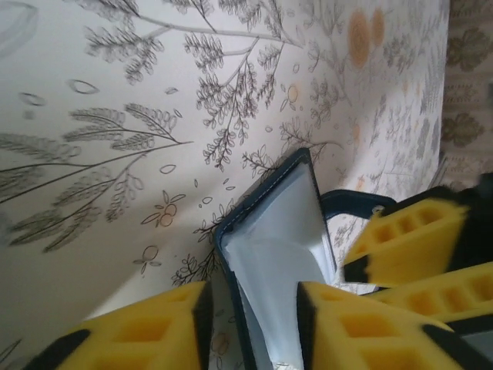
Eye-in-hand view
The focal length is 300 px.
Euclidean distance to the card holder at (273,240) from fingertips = 67 millimeters
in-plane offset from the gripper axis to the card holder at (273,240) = 11 millimeters to the right, then 24 millimeters down
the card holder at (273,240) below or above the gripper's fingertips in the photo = above
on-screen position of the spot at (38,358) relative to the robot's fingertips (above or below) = below
